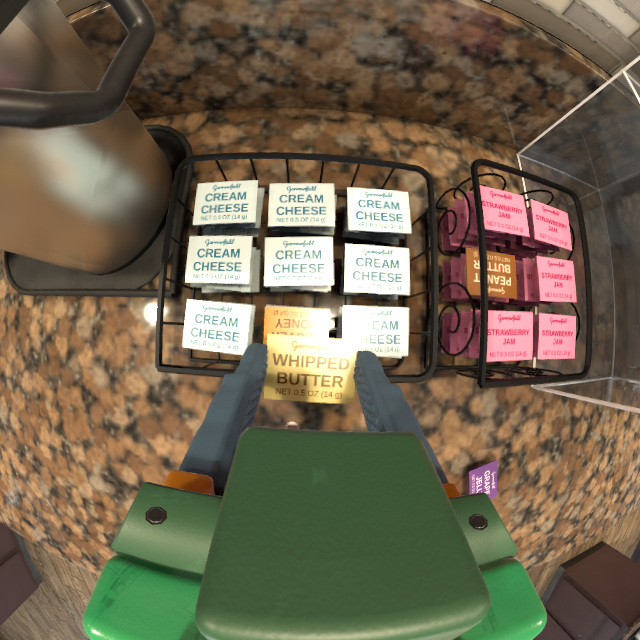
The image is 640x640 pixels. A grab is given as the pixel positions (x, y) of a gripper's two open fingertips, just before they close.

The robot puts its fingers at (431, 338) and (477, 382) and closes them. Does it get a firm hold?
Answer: No

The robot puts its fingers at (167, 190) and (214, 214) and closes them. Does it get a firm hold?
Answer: No

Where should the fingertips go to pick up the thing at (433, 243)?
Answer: [[331, 201], [335, 153]]

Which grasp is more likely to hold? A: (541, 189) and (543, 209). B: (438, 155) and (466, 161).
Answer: A

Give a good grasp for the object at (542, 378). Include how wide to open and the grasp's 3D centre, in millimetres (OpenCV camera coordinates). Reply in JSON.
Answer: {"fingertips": [[446, 268], [477, 272]], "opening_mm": 27, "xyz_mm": [106, -37, 208]}

